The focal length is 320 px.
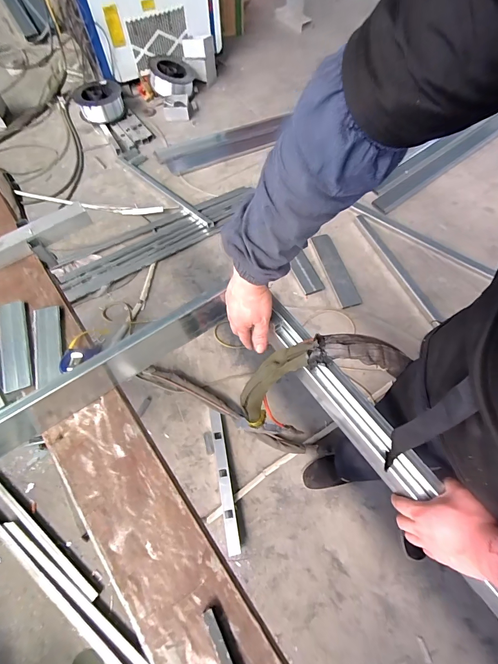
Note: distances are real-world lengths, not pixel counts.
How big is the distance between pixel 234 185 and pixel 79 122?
3.517 feet

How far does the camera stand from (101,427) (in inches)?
22.55

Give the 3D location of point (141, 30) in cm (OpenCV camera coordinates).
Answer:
(-64.8, -182.2, 208.0)

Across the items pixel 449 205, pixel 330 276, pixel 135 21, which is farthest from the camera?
pixel 135 21

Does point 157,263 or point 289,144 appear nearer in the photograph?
point 289,144

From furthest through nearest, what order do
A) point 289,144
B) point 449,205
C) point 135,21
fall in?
point 135,21, point 449,205, point 289,144

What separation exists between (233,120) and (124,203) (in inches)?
36.42

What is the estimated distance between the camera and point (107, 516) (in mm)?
505

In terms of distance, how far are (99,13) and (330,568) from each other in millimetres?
3023

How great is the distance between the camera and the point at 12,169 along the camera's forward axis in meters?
1.89

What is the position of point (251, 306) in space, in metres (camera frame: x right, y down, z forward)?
(0.004, -0.039, 0.517)

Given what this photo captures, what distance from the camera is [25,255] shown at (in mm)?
736

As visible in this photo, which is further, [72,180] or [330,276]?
[72,180]

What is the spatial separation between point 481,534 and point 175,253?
1.53 metres

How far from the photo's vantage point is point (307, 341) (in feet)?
1.74

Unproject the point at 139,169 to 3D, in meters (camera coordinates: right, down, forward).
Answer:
(-0.611, -0.902, 1.864)

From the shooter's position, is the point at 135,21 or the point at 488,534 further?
the point at 135,21

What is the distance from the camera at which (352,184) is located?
35.1 cm

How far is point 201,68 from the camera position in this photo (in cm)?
214.9

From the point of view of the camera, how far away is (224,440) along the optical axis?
117.8 cm

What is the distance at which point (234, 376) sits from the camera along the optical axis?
1304 mm

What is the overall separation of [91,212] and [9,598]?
63.97 inches

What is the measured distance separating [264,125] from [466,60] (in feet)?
7.18
